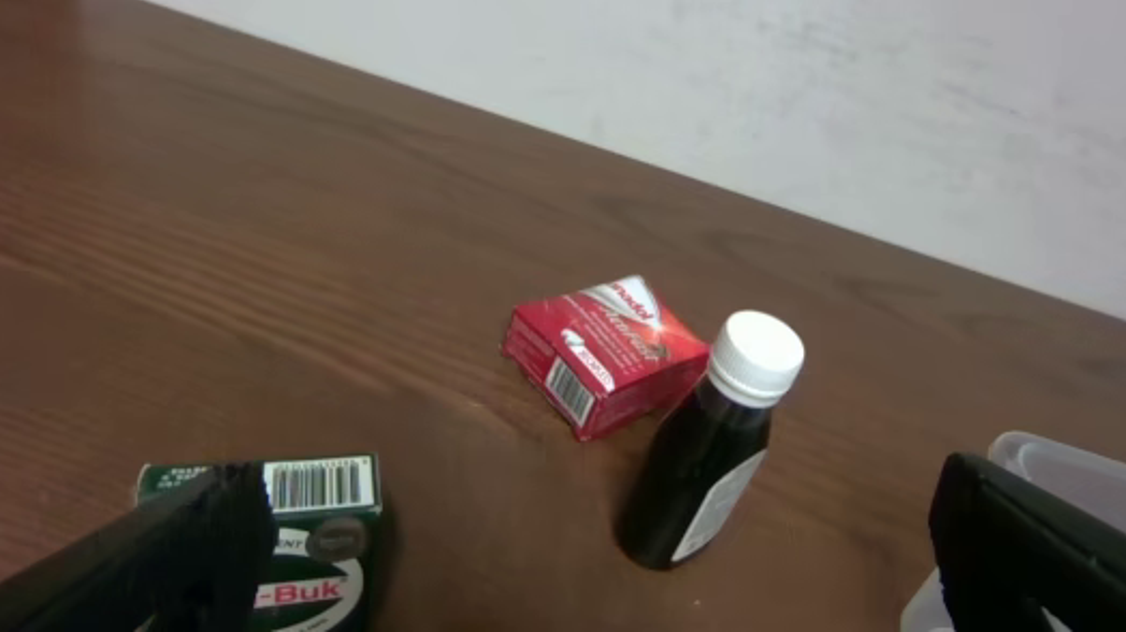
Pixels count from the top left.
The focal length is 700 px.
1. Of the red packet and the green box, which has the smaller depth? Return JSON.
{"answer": "green box"}
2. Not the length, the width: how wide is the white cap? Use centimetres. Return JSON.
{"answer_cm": 3.0}
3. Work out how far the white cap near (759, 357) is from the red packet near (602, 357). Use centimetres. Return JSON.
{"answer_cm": 10.4}
